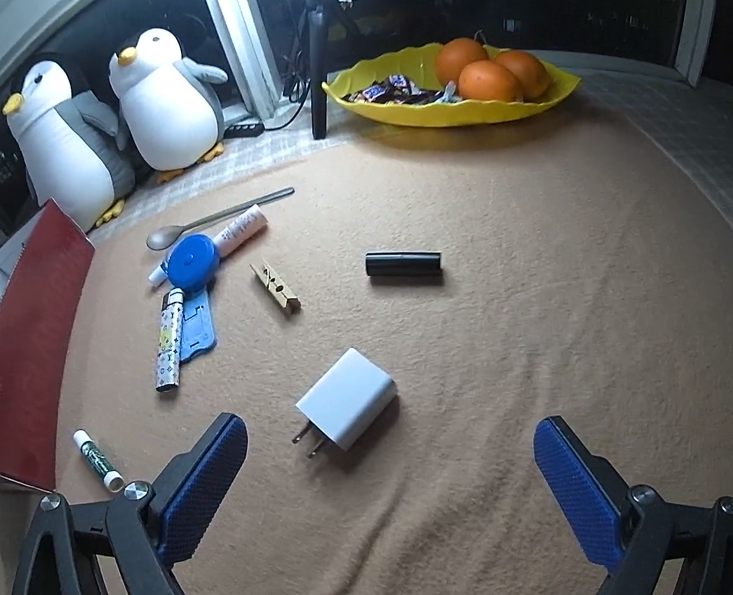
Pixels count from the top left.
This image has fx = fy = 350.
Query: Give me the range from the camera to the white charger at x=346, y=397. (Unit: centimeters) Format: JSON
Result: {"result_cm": 18.5}
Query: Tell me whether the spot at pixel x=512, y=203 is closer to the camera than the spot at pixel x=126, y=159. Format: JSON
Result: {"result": true}
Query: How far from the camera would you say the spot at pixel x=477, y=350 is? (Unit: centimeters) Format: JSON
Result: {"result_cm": 21.0}
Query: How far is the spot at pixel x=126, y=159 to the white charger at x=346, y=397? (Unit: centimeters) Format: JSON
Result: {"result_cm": 47.2}
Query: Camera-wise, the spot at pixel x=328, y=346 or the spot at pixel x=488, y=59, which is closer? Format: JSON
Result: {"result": "spot at pixel x=328, y=346"}
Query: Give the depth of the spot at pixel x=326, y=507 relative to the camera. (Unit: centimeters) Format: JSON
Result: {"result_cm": 17.3}
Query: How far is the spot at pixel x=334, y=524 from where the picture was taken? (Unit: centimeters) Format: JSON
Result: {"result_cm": 16.7}
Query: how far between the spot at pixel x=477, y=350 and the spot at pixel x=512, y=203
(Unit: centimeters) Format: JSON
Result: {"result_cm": 14.1}
